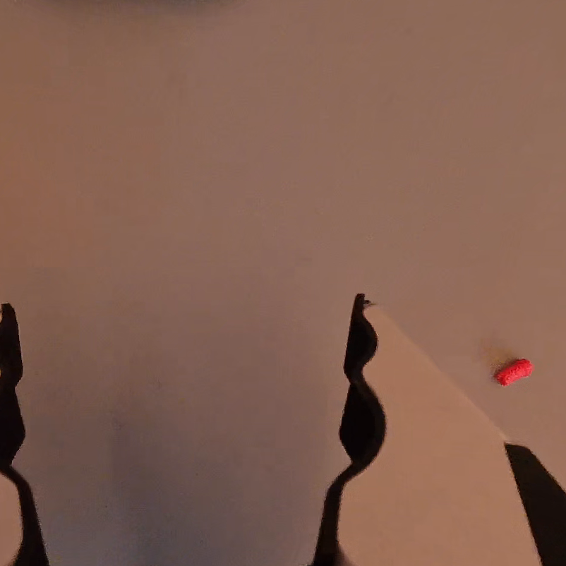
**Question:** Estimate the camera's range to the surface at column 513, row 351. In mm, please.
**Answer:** 203

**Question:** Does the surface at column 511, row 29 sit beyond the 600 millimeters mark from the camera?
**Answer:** No.

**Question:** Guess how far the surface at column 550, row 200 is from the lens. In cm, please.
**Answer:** 22.5

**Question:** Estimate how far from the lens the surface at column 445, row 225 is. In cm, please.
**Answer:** 21.9

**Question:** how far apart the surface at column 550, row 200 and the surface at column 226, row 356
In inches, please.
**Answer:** 5.0

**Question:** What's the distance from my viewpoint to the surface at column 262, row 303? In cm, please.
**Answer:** 20.4

